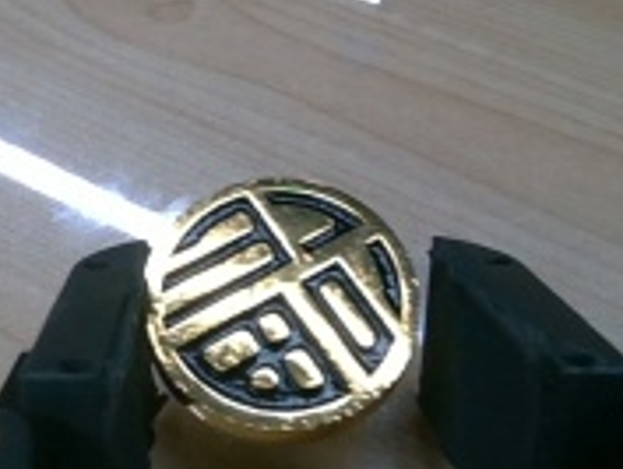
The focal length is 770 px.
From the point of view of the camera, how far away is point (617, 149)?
0.140 m

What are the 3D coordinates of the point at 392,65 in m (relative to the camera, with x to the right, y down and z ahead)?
(0.015, -0.032, 0.146)

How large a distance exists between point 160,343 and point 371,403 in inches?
0.95

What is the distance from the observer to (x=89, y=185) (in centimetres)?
13.0

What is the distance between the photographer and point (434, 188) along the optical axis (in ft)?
0.439

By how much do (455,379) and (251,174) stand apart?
0.059 m

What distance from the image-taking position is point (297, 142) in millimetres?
137

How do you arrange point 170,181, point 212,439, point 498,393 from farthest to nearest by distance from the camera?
point 170,181 → point 212,439 → point 498,393

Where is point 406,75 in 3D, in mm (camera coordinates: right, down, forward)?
(17, -29, 145)

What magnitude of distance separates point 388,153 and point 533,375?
0.231 ft

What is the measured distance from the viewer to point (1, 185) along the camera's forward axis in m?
0.129

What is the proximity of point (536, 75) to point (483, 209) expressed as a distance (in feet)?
0.103

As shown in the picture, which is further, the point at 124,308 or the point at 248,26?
the point at 248,26

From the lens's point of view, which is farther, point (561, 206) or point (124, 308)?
point (561, 206)

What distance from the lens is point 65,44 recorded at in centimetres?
14.5

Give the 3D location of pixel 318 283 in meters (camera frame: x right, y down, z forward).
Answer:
(0.001, 0.006, 0.090)

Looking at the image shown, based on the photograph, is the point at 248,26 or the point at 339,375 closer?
the point at 339,375

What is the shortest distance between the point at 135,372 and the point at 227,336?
0.041ft

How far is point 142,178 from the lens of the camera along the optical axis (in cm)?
13.1

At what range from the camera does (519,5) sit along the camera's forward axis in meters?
0.155

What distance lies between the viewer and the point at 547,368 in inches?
2.77

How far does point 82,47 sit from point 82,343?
89 mm

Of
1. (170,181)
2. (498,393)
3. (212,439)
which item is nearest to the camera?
(498,393)
